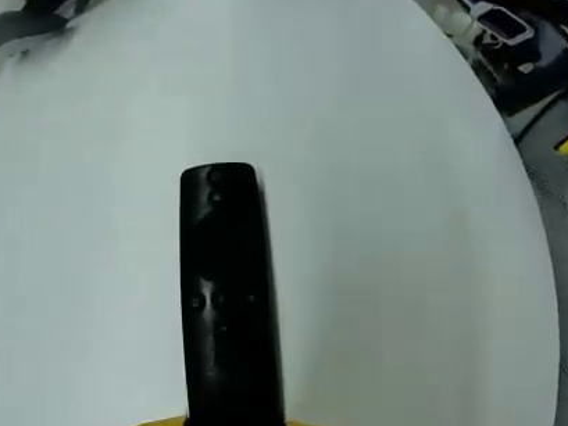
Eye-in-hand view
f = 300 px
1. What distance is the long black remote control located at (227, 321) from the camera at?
107 mm
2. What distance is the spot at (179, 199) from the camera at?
132 mm
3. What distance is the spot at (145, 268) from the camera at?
128 mm
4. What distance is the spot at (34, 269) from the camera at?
121 mm
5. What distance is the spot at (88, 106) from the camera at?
172 mm
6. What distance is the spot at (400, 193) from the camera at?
159 mm
